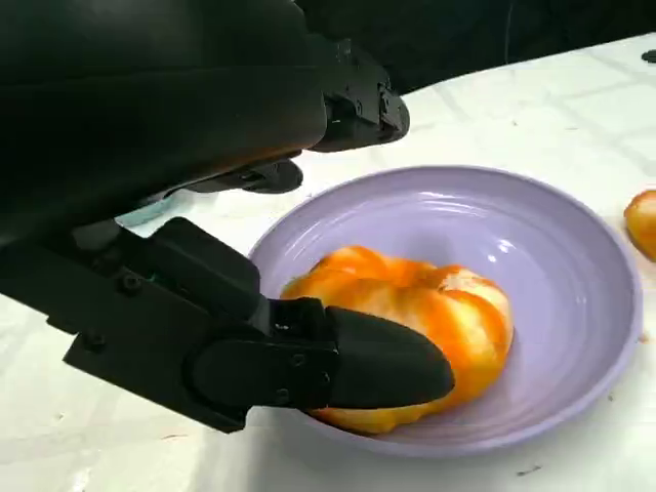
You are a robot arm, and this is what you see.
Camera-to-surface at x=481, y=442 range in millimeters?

about 139 mm

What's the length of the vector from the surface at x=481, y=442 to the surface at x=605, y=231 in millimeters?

about 130 mm

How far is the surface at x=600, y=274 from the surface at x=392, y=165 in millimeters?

about 198 mm

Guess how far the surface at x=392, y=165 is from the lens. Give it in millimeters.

about 356 mm

